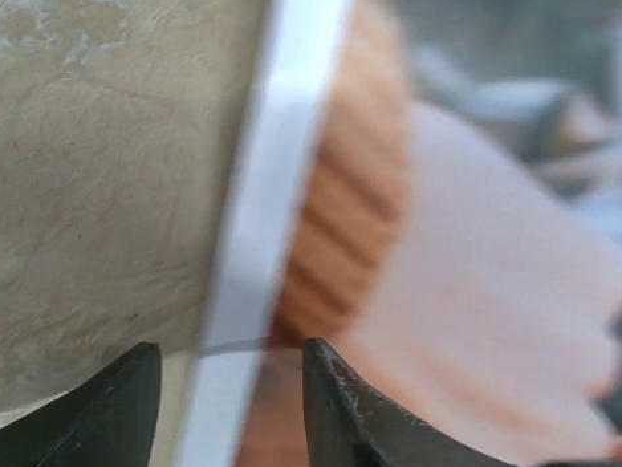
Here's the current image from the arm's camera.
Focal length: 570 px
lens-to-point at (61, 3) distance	4 in
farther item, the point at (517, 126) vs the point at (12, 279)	the point at (517, 126)
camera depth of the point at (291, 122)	5 in
